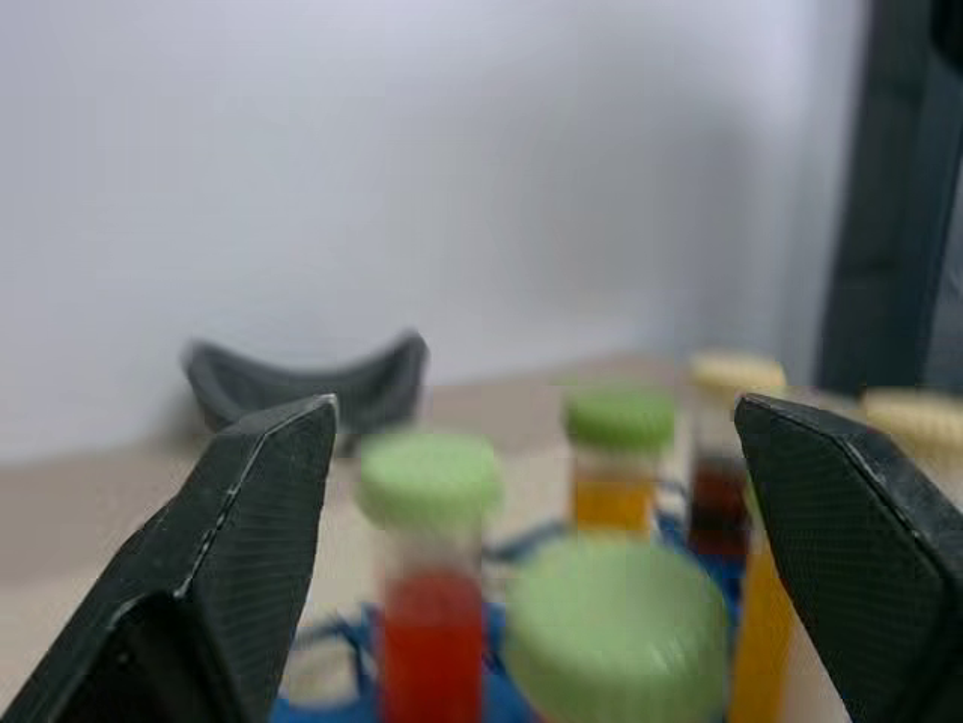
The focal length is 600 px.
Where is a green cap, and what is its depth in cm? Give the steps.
Position in the image: (617, 621)
Edges: (507, 628), (727, 628)
Apparent span = 727 − 507 = 220 px
Physical span ≈ 3.6 cm
Distance = focal length × physical span ÷ apparent span = 600 × 3.6 ÷ 220 = 9.8 cm
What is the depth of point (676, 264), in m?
0.817
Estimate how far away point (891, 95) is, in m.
0.909
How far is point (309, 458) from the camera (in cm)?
8.8
